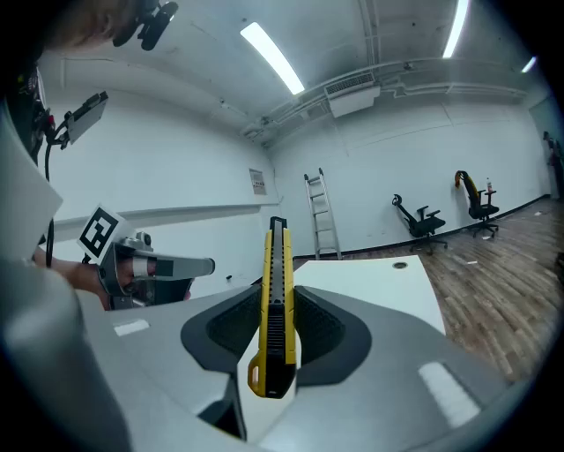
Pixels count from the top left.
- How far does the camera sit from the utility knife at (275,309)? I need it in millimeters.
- roughly 97mm
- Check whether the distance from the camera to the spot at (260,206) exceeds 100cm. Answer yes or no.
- yes
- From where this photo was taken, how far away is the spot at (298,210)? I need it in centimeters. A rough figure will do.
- roughly 323cm
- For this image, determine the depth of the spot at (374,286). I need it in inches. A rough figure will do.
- roughly 16in
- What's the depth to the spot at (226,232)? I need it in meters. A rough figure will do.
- roughly 2.14m
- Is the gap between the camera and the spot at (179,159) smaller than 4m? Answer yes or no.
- yes
